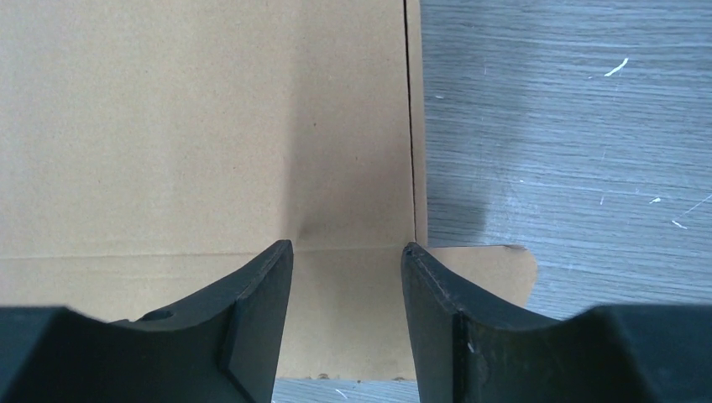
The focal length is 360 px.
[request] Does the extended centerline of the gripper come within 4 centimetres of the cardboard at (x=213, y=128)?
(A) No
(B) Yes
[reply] A
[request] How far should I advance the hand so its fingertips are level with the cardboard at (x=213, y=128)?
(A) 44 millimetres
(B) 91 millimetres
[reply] A
